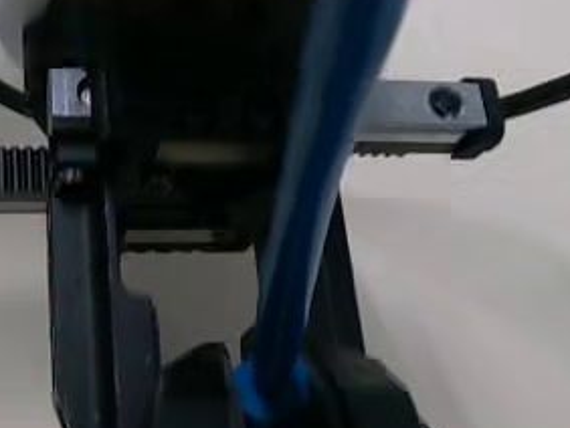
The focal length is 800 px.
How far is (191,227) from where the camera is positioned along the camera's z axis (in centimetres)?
14.7

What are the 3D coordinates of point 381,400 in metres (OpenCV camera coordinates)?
(0.009, 0.018, 0.076)

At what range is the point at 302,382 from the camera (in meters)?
0.08

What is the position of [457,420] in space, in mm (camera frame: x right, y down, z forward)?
(37, 45, 173)

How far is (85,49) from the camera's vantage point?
0.13 meters

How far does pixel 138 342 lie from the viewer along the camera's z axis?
0.11m

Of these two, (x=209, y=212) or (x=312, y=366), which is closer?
(x=312, y=366)

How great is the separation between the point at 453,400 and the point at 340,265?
0.181 feet

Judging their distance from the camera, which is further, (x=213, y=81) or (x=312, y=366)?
(x=213, y=81)

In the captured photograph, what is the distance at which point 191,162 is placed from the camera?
12.8 cm

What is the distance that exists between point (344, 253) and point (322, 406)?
0.07 meters

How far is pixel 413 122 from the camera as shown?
0.481 feet

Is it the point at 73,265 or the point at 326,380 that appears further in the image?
the point at 73,265

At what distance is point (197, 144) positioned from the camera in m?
0.12

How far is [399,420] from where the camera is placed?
74mm

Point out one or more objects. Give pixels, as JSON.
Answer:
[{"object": "blue cable", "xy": [326, 114]}]

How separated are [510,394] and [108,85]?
0.12 m

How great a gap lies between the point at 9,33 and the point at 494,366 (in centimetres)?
12.7
